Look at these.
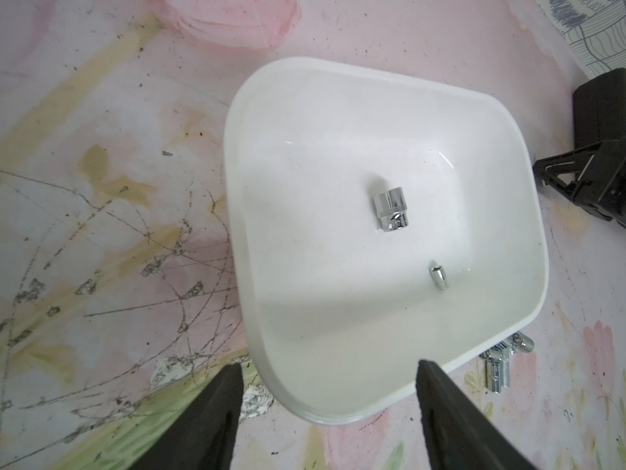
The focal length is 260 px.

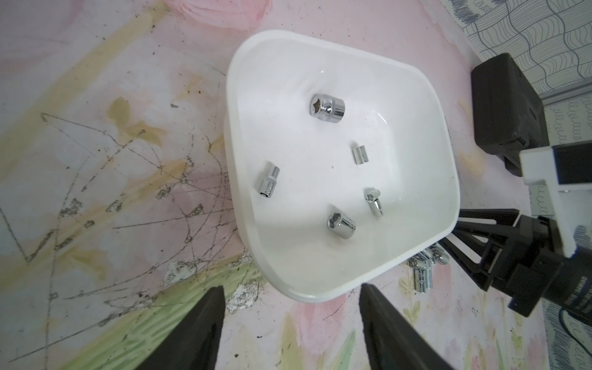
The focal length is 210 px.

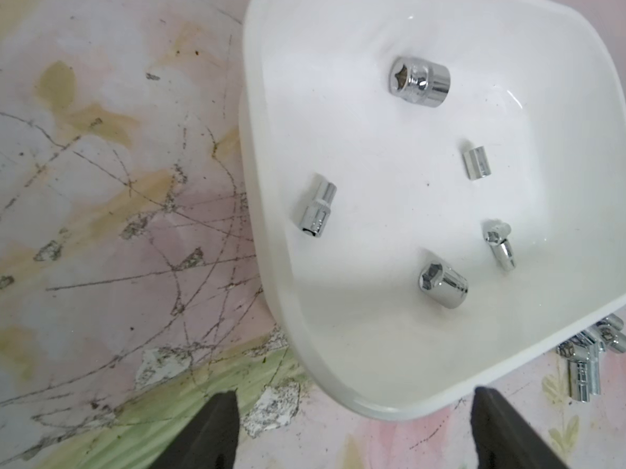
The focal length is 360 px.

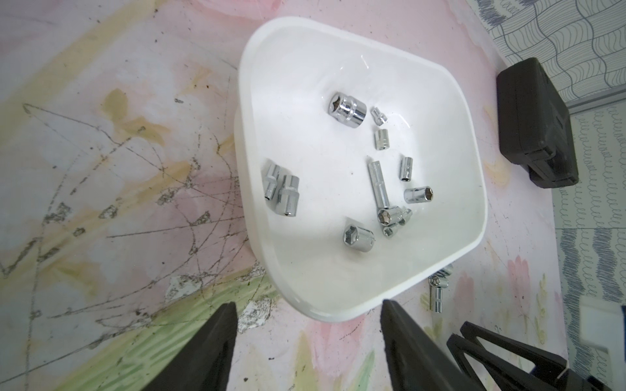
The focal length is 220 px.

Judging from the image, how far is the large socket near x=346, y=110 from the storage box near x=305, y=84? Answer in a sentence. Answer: distance from the large socket near x=346, y=110 to the storage box near x=305, y=84 is roughly 4.5cm
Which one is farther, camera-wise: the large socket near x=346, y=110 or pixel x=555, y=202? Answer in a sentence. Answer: When the large socket near x=346, y=110 and pixel x=555, y=202 are compared by camera distance, the farther is pixel x=555, y=202.
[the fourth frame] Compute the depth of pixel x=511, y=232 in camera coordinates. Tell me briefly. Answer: Pixel x=511, y=232 sits 40.2cm from the camera.
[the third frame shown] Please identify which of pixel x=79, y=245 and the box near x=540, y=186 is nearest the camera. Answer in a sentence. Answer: Pixel x=79, y=245 and the box near x=540, y=186 differ in depth, and the closer of them is pixel x=79, y=245.
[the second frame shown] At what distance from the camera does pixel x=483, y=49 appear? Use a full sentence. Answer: The distance between the camera and pixel x=483, y=49 comes out to 51.8cm.
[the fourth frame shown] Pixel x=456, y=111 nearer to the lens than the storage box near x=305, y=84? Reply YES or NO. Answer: NO
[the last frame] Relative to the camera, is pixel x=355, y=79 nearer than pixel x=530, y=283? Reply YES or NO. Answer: YES
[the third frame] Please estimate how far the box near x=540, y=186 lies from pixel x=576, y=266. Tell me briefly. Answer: From the box near x=540, y=186 to pixel x=576, y=266 it is 6.1cm.
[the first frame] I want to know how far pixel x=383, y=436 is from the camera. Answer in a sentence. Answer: From where the picture was taken, pixel x=383, y=436 is about 20.0cm away.
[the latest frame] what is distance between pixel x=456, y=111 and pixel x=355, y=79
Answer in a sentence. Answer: In the real scene, pixel x=456, y=111 and pixel x=355, y=79 are separated by 11.7cm, point to point.
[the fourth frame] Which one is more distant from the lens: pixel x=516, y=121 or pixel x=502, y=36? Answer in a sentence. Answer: Ranking pixel x=516, y=121 and pixel x=502, y=36 by depth, the farther comes out as pixel x=502, y=36.
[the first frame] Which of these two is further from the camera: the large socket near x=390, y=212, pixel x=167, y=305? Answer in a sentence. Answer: Of the large socket near x=390, y=212 and pixel x=167, y=305, the more distant from the viewpoint is the large socket near x=390, y=212.
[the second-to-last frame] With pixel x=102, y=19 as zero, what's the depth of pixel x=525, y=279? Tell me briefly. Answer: Along the optical axis, pixel x=525, y=279 lies beyond pixel x=102, y=19 by 7.6cm.
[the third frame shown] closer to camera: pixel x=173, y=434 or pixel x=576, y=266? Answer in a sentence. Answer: Comparing pixel x=173, y=434 and pixel x=576, y=266, the smaller distance from the camera belongs to pixel x=173, y=434.
